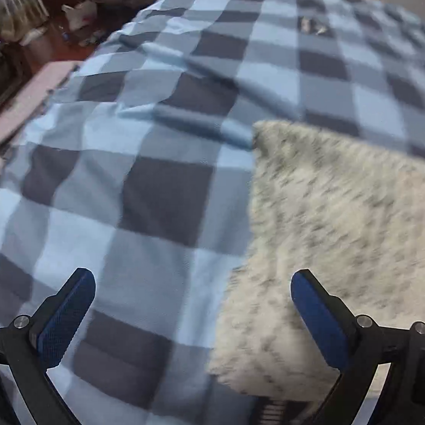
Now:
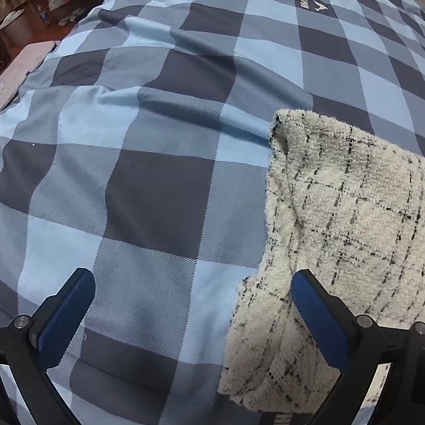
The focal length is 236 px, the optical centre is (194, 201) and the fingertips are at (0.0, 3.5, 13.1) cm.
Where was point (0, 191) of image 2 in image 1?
[26, 188]
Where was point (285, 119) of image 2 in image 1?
[263, 128]
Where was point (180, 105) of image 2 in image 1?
[188, 120]
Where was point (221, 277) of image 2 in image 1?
[216, 265]
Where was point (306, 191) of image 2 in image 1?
[281, 189]
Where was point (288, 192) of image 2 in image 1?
[269, 192]
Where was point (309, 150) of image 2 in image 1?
[285, 153]
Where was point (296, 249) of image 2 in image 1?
[274, 239]
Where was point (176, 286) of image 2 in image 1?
[177, 273]
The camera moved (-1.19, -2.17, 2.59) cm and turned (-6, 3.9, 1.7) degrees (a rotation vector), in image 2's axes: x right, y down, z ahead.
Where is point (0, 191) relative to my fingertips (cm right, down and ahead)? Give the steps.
Same point in image 1: (26, 188)
Lens distortion: significant, but it mostly cancels in the depth
Without the rotation = (26, 188) rotated by (6, -3.9, -1.7) degrees = (-2, 167)
Shift in y = 167 - 191 = -24 px
Pixels from centre = 167 - 201 = -34 px
Depth = (focal length · move down - pixels from centre · move ahead) / shift = (236 · (-2.17) - (-34) · 2.59) / (-24) = (-512.12 - (-88.06)) / (-24) = -424.06 / (-24) = 17.7 cm
Right of the camera ≈ -19.5 cm
Down from the camera ≈ -1.0 cm
From the fingertips = (right, down, depth) - fingertips = (-19.5, -1.0, 17.7) - (0.0, 3.5, 13.1) = (-19.5, -4.5, 4.6) cm
Between the fingers? no
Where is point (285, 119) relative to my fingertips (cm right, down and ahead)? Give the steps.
Same point in image 1: (263, 128)
Lens distortion: too large to triangulate
Depth ≈ 14.0 cm
Right of the camera ≈ 6.0 cm
Down from the camera ≈ -5.3 cm
From the fingertips = (right, down, depth) - fingertips = (6.0, -5.3, 14.0) - (0.0, 3.5, 13.1) = (6.0, -8.8, 0.9) cm
Between the fingers? no
